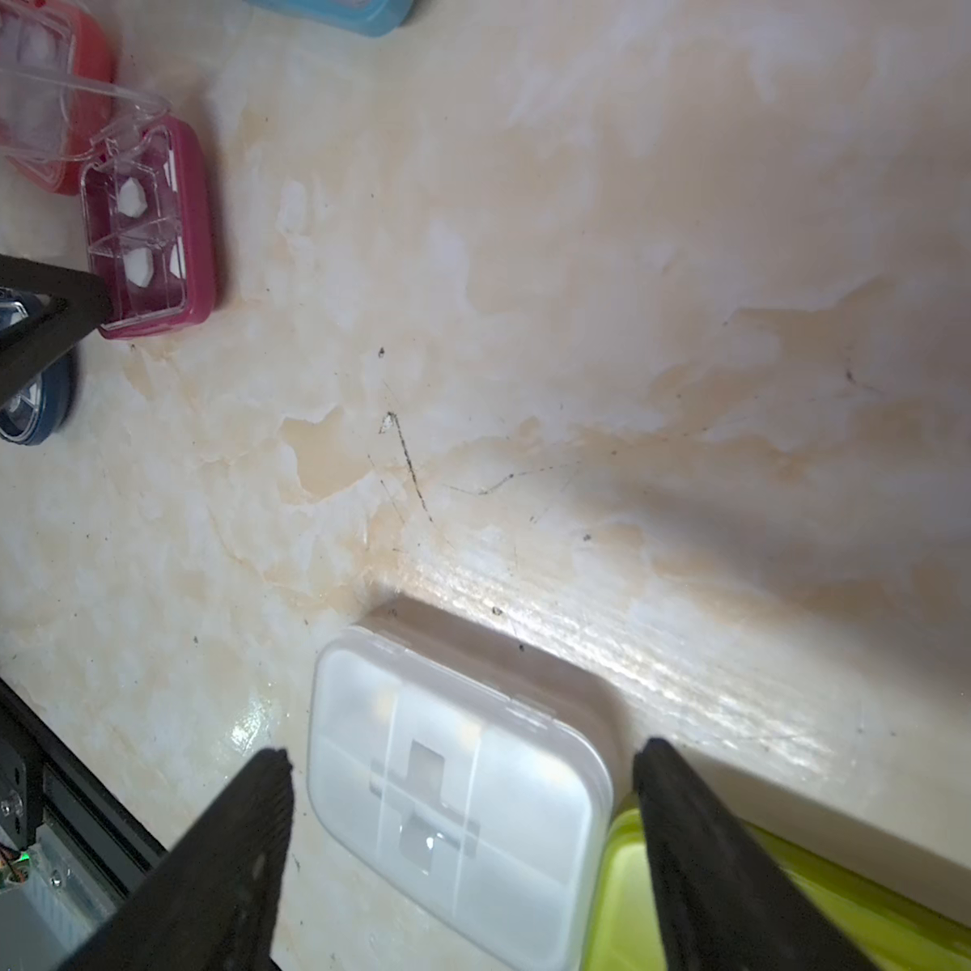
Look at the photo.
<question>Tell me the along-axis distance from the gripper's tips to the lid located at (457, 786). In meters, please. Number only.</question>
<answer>0.040</answer>
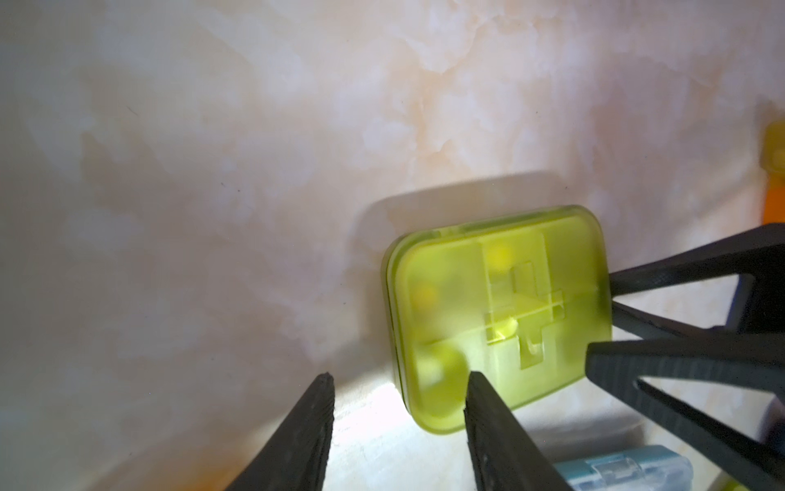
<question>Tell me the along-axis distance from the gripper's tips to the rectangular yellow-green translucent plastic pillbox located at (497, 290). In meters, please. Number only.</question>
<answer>0.025</answer>
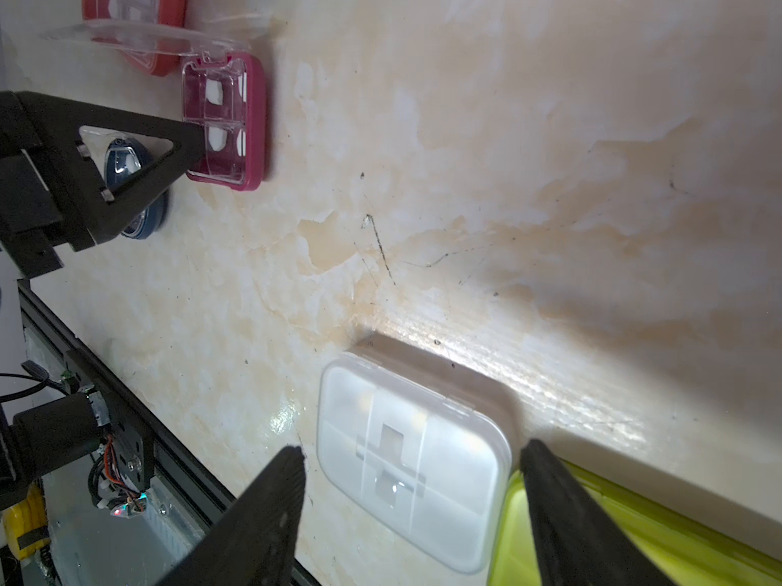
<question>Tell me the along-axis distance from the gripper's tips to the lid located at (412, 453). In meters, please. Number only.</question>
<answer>0.042</answer>
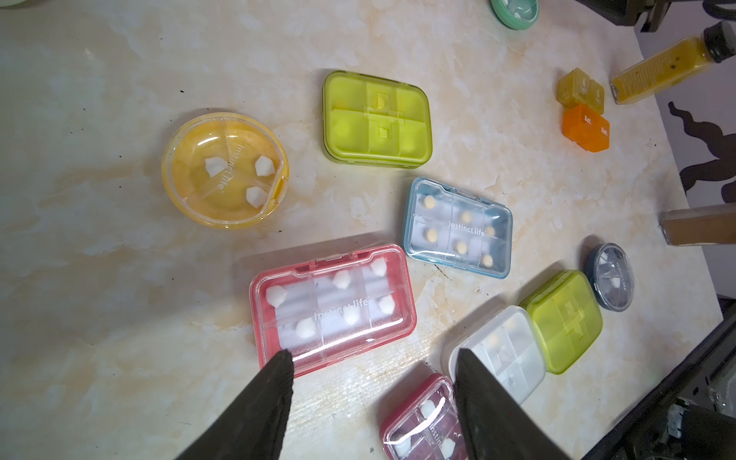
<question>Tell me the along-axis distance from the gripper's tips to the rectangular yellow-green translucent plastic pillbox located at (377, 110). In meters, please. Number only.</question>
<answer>0.171</answer>
